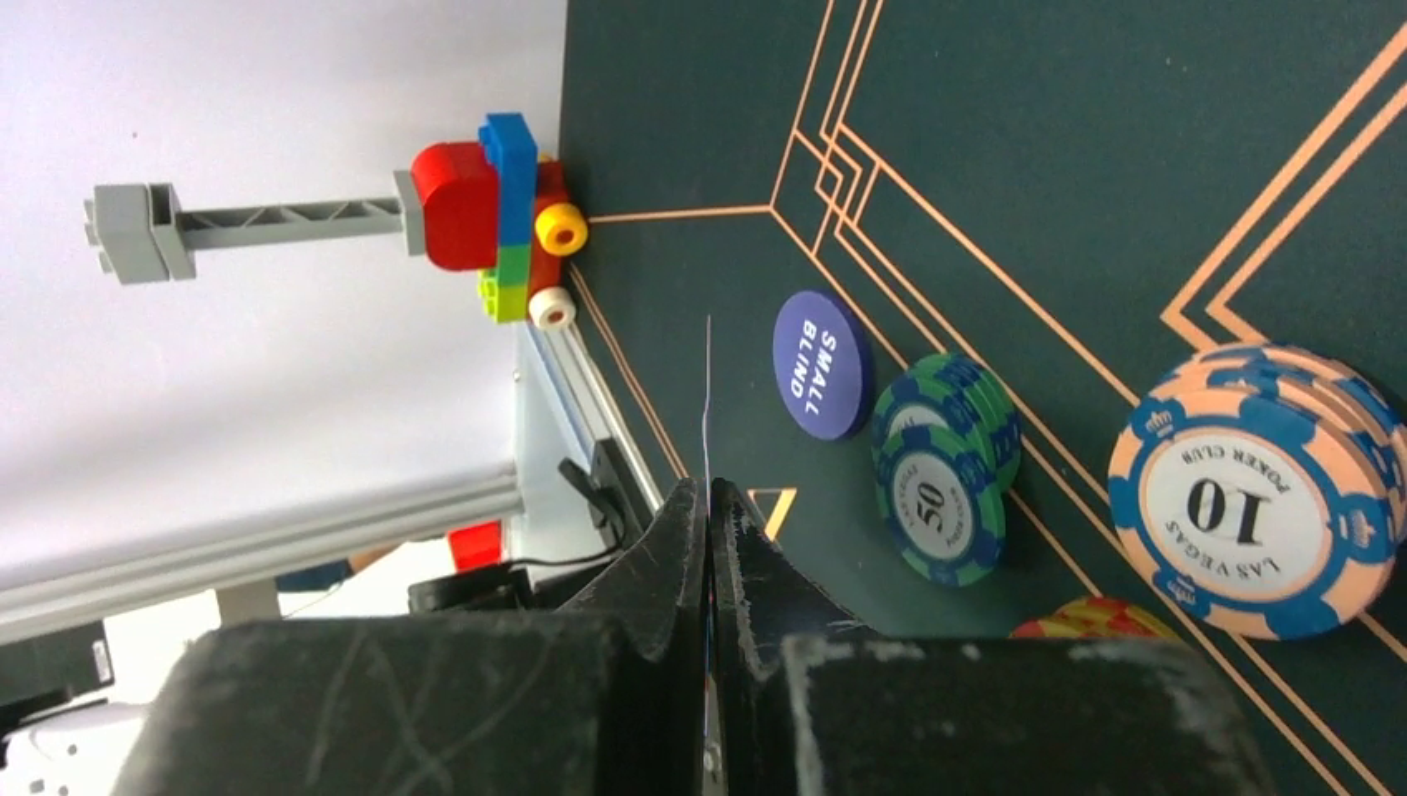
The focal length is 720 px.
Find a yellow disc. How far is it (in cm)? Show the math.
Position in the image: (559, 224)
Edges: (553, 204), (569, 255)
Apparent span = sqrt((569 - 553)**2 + (255 - 204)**2) = 53 px
Actual span ~ 2.9 cm
Depth = focal length * actual span / apparent span = 720 * 2.9 / 53 = 39.4 cm
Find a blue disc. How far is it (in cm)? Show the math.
Position in the image: (823, 360)
Edges: (823, 292), (823, 438)
Apparent span = 438 - 292 = 146 px
Actual span ~ 4.7 cm
Depth = focal length * actual span / apparent span = 720 * 4.7 / 146 = 23.2 cm
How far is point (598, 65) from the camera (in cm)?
35.0
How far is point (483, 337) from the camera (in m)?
0.596
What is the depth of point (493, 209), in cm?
38.6
